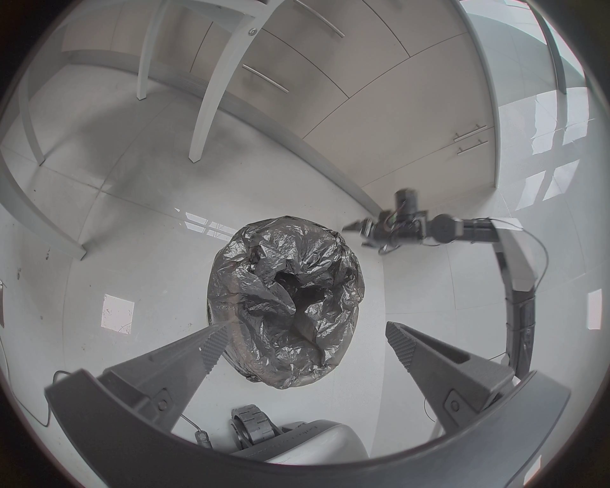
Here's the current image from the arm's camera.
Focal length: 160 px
Q: Compare the depth of the spot at (387,125) and the spot at (274,303); which is closer to the camera?
A: spot at (274,303)
Q: Say how far the spot at (275,264) is from the spot at (233,194). I need it in metres. Just the number.
A: 0.368
Q: Depth comparison between the spot at (428,202) and the spot at (261,147): which is farther?
A: spot at (428,202)
Q: Estimate the camera's range to the spot at (233,194). I need it in metres. Just the number.
A: 0.446
Q: Give me the depth of the spot at (275,264). I need it in metres. Just the number.
A: 0.169
Q: Work out how far the spot at (418,176) is from the spot at (261,147). I need it in metres. Just the number.
A: 0.699
Q: What is the distance between the camera and the spot at (418,176) (metres)? Just the number.
A: 0.637
Q: what is distance between the spot at (428,202) and the spot at (387,125)
I need it in metres. Just the number.
A: 0.559
